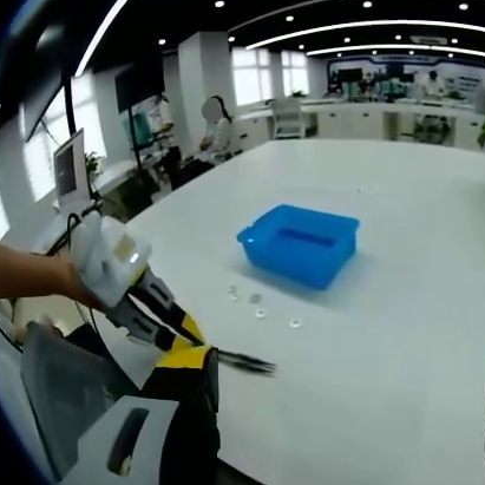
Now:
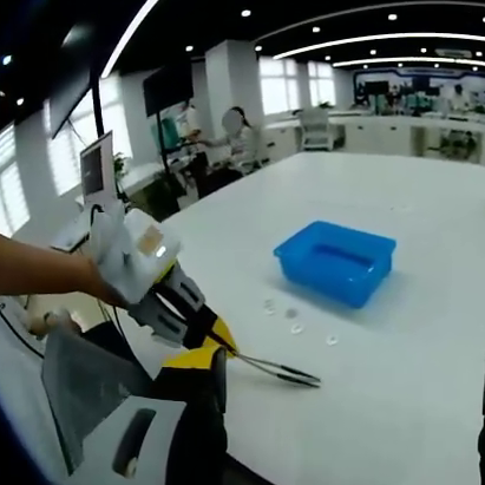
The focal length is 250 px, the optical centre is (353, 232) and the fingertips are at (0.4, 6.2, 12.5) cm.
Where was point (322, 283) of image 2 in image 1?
[286, 267]
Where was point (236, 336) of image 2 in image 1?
[203, 330]
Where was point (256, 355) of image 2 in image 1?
[221, 343]
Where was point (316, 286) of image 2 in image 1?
[280, 269]
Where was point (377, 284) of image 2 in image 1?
[341, 265]
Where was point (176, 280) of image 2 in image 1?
[147, 281]
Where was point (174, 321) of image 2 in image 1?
[147, 323]
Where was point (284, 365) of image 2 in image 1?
[243, 354]
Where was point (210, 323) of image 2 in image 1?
[180, 320]
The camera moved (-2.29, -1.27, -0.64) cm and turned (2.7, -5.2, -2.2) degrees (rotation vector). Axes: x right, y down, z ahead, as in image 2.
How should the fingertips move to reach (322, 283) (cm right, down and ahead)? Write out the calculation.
In image 1: (286, 267)
Lens distortion: too large to triangulate
Depth ≈ 35.9 cm
Right of the camera = (x - centre x) × depth / focal length = (322 - 353) × 35.9 / 250 = -4.5 cm
Down from the camera = (y - centre y) × depth / focal length = (283 - 232) × 35.9 / 250 = 7.3 cm
Offset = (right, down, depth) - fingertips = (-4.5, 7.3, 35.9) - (0.4, 6.2, 12.5) = (-4.9, 1.1, 23.4) cm
Would closing now pinch that exact spot? no
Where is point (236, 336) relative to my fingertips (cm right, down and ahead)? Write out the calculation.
In image 1: (203, 330)
Lens distortion: too large to triangulate
Depth ≈ 29.9 cm
Right of the camera ≈ -16.2 cm
Down from the camera ≈ 14.4 cm
Offset = (right, down, depth) - fingertips = (-16.2, 14.4, 29.9) - (0.4, 6.2, 12.5) = (-16.6, 8.2, 17.4) cm
Would closing now pinch that exact spot? no
